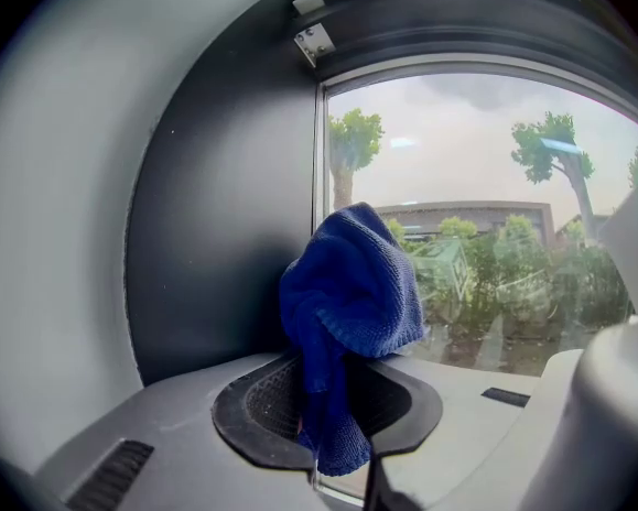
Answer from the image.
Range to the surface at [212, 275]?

Maybe 8 cm.

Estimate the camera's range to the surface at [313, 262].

It's 10 cm away.

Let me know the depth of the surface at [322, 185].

Maybe 15 cm.

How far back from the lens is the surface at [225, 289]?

Depth: 8 cm.

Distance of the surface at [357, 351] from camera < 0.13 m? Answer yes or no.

Yes.

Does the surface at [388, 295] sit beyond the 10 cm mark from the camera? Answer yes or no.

No.

